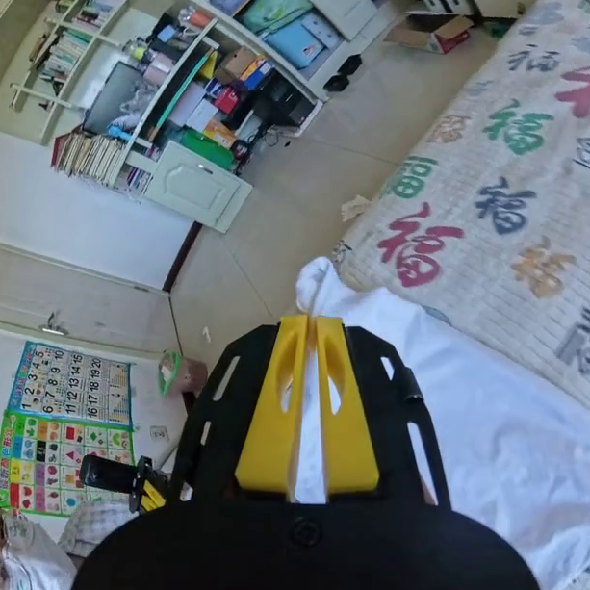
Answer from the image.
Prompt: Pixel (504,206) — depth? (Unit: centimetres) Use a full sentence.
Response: Pixel (504,206) lies at roughly 26.4 cm from the camera.

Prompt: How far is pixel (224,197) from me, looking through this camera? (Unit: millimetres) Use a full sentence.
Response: Along the camera's viewing axis, pixel (224,197) is 1708 mm out.

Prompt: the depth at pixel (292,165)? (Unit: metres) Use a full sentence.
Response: The camera is separated from pixel (292,165) by 1.520 m.

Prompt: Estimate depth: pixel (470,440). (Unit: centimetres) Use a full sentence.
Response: Relative to the camera, pixel (470,440) sits at a depth of 22.0 cm.

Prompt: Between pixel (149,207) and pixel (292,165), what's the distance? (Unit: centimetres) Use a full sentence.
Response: The distance from pixel (149,207) to pixel (292,165) is 125.3 cm.

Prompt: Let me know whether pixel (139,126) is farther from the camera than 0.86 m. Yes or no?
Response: Yes.

